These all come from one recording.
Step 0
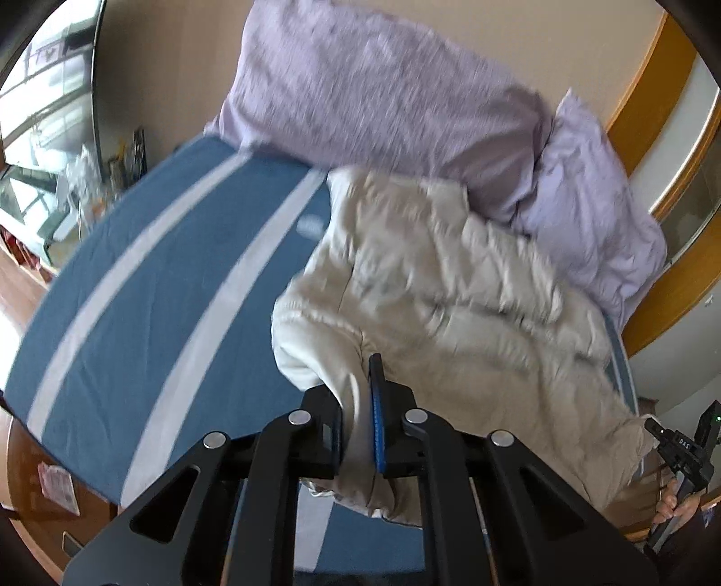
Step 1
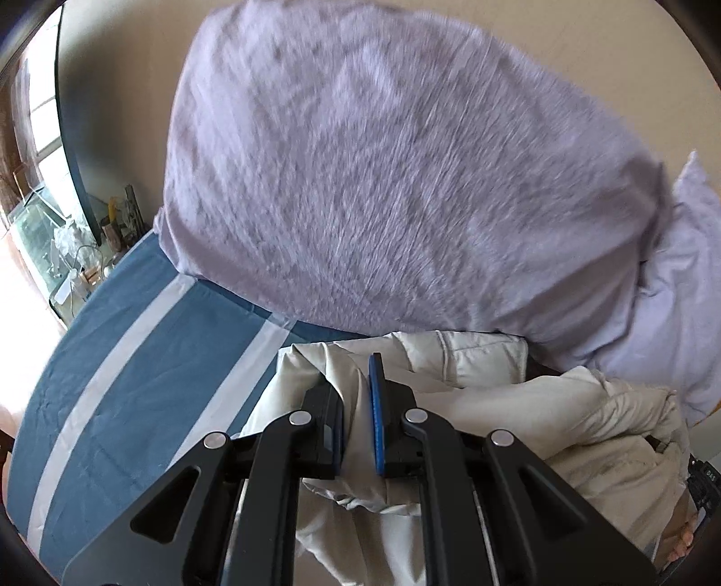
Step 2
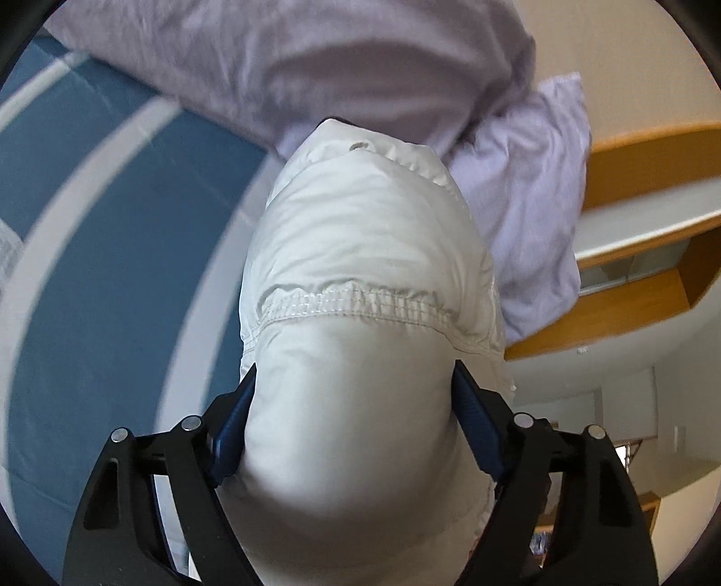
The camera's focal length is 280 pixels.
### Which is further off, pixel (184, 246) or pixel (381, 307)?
pixel (184, 246)

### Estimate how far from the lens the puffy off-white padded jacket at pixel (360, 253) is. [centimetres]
9.4

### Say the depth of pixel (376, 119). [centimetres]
20.9

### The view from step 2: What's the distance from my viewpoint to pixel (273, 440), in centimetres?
6.9

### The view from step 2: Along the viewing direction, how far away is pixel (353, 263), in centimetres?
9.2

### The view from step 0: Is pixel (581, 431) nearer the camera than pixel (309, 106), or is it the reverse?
pixel (581, 431)

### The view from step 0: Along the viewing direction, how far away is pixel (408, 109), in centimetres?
37.6

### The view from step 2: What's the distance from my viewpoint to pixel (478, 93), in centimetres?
20.5

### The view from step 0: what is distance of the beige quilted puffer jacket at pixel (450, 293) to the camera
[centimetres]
30.3

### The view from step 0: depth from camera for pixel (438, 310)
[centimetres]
29.3

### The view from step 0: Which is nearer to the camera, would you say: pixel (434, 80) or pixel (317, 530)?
pixel (317, 530)

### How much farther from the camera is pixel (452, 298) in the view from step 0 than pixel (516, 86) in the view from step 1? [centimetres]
14.8

